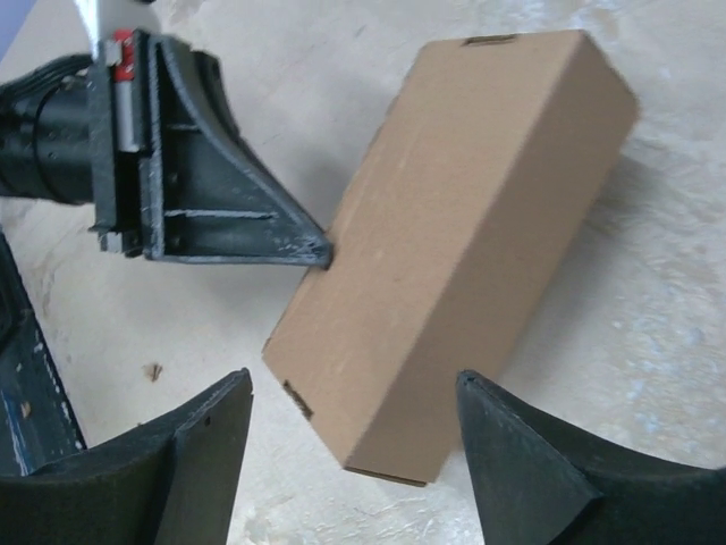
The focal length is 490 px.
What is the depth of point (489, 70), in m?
0.196
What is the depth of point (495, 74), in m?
0.193
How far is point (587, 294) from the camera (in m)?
0.226
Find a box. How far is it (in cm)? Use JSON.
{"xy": [494, 153], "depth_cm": 18.2}
